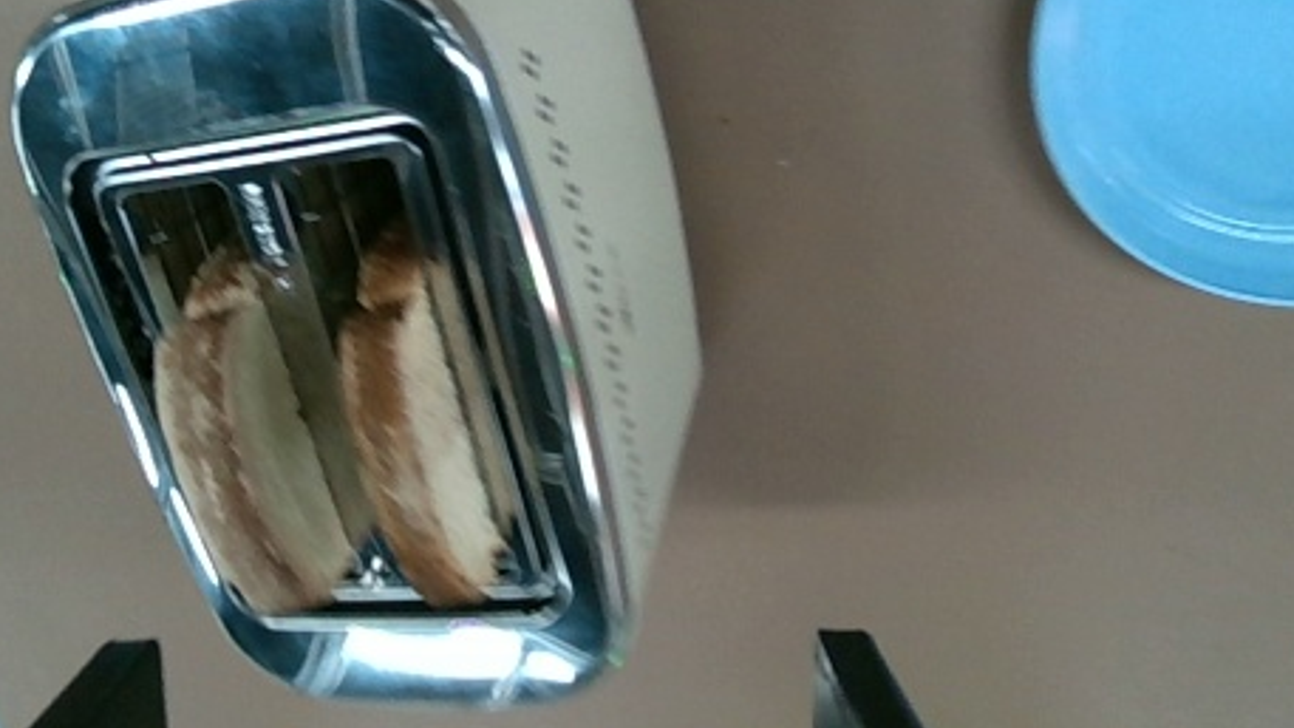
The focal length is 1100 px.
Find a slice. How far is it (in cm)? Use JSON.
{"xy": [239, 443], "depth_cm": 28.7}
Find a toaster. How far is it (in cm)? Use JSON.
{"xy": [327, 111], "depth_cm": 28.4}
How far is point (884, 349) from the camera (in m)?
0.474
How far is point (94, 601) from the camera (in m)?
0.666
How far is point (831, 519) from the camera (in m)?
0.515
